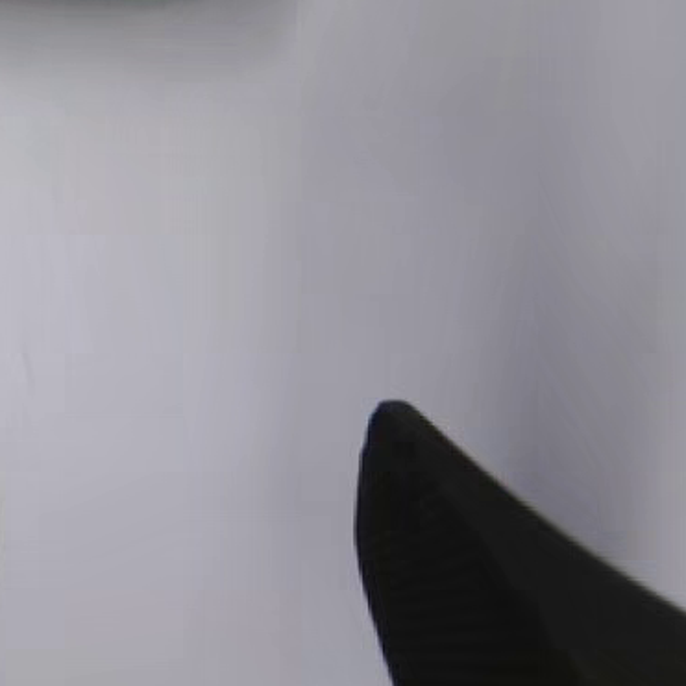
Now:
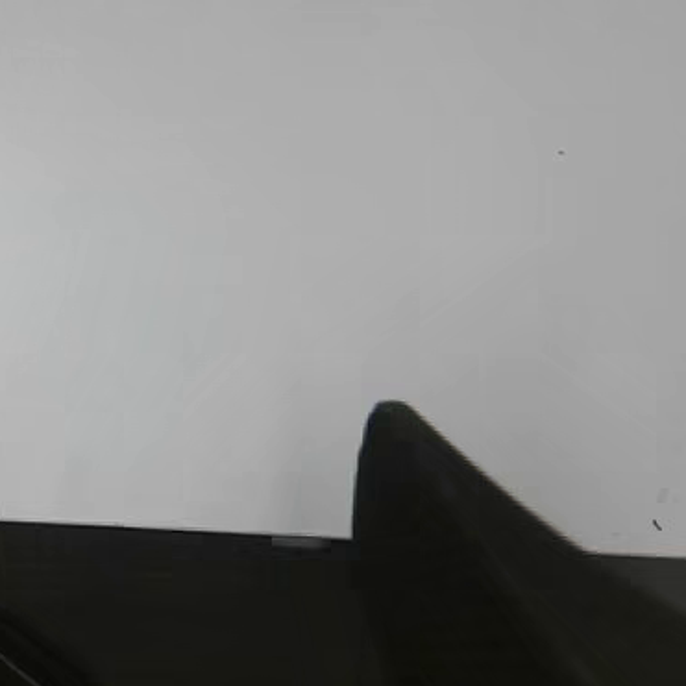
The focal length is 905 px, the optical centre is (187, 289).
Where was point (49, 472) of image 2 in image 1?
out of view
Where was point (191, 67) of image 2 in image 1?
[174, 424]
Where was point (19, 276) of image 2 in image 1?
[11, 651]
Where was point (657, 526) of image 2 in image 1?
out of view
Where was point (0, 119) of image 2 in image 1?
out of view
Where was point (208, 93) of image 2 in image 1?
[193, 452]
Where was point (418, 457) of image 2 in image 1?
on the gripper
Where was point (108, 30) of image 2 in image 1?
[82, 384]
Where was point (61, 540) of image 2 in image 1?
out of view
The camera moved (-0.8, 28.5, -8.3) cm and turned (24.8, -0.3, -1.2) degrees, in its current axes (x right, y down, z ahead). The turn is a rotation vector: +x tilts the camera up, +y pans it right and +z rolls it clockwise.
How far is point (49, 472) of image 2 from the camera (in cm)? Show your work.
In image 1: out of view, so can't triangulate
Depth by eye ≈ 33.1 cm
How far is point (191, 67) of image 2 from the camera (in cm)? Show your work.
In image 1: (174, 424)
Lens distortion: small
With the camera's turn undone = (174, 424) rotated by (-24.8, 0.3, 1.2) degrees = (169, 883)
Disparity in y = 883 - 67 = 816 px
Pixels from centre = 883 - 289 = 594 px
Depth = (focal length × move down - pixels from centre × move ahead) / disparity = (905 × 28.5 - 594 × (-8.3)) / 816 = (25792.5 - (-4930.2)) / 816 = 30722.7 / 816 = 37.7 cm
